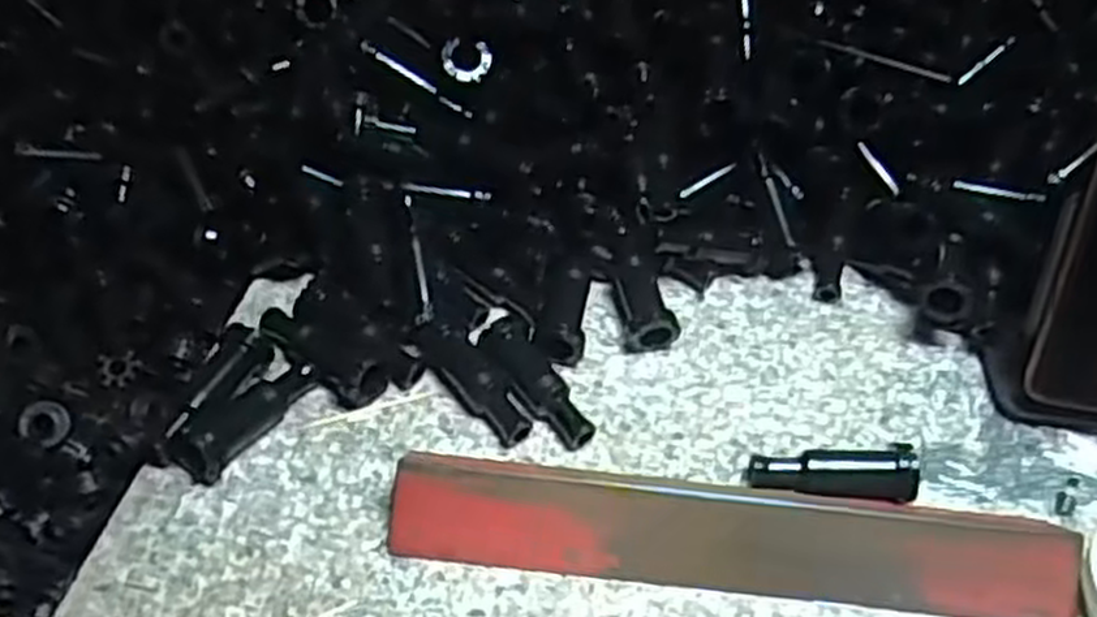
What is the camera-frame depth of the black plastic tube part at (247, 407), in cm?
42.4
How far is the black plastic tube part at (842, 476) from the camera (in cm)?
41.8
